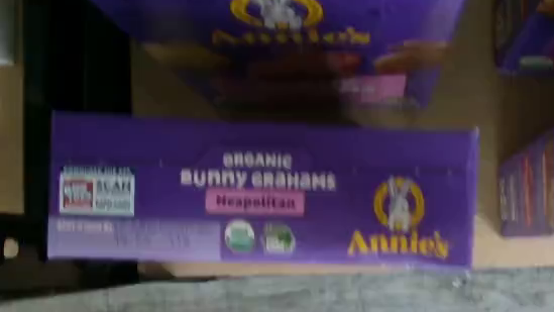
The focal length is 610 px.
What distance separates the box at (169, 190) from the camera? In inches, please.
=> Approx. 7.6 in.
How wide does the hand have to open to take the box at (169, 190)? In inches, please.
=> Approx. 1.7 in.
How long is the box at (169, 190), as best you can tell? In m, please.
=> Approx. 0.135 m.
